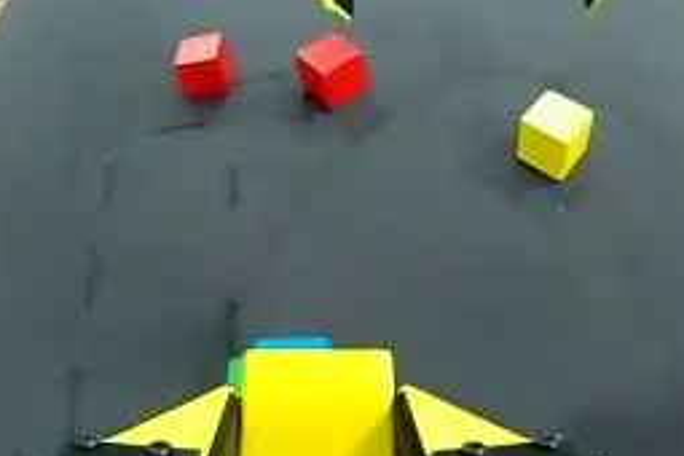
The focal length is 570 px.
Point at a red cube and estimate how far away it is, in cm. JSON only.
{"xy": [333, 63], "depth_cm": 32.9}
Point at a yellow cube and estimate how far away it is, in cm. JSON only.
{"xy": [317, 409], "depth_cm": 10.2}
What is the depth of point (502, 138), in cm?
31.2
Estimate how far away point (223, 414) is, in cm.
9.5
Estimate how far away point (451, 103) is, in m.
0.336
